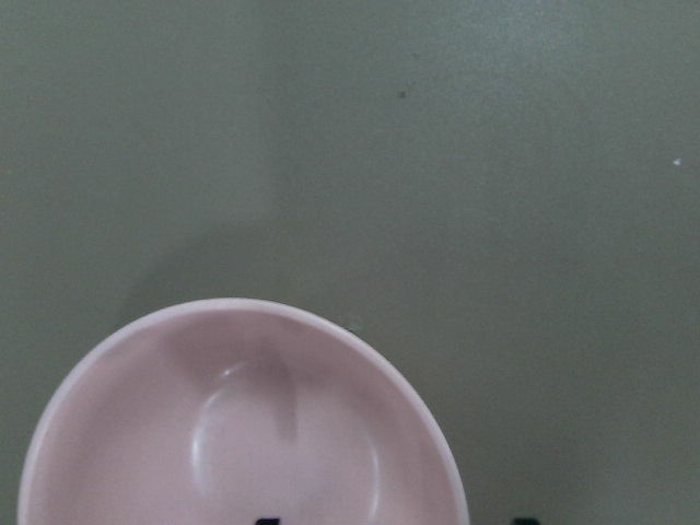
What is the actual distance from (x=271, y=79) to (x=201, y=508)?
17.2 centimetres

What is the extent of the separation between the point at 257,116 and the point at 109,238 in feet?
0.271

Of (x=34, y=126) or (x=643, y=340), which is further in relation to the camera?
(x=34, y=126)

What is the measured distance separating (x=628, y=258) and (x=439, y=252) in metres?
0.070

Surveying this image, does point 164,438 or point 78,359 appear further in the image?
point 78,359

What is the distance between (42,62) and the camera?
0.224 metres

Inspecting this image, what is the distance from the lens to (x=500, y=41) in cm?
19.8

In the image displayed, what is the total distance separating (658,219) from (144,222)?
0.671ft

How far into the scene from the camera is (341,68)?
8.12 inches

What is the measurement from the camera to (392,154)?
7.96 inches

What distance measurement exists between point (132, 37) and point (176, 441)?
0.170 m

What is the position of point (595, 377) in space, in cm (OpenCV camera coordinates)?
(9.2, 4.4, 19.0)

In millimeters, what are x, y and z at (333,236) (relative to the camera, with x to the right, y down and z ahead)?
(-7, -10, 205)

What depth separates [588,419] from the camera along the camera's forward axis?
190 millimetres

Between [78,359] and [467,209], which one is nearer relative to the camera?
[467,209]

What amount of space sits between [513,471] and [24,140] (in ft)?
0.816

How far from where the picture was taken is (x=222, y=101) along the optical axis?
0.212m

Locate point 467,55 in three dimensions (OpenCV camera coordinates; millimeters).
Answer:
(46, -81, 200)

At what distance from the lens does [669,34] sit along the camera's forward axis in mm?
190

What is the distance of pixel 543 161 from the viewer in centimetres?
19.5

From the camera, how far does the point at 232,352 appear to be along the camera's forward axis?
7.67 inches
